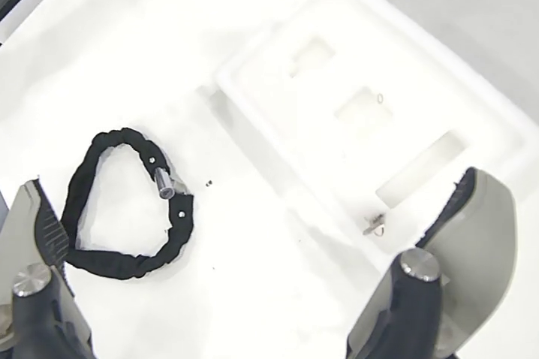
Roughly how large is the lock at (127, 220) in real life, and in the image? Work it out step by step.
Actual size: about 18.8 cm
Endpoints: (114, 279), (147, 138)
Size in the image = sqrt((147 - 114)^2 + (279 - 138)^2) = 145 px
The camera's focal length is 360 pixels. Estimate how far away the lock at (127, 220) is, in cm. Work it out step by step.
Distance from the camera = focal length * actual size / size in the image = 360 * 18.8 / 145 = 46.7 cm
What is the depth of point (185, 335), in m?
0.437
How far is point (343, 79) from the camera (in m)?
0.402
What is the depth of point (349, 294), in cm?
38.8
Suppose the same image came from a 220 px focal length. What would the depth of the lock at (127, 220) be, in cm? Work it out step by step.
Distance from the camera = focal length * actual size / size in the image = 220 * 18.8 / 145 = 28.5 cm
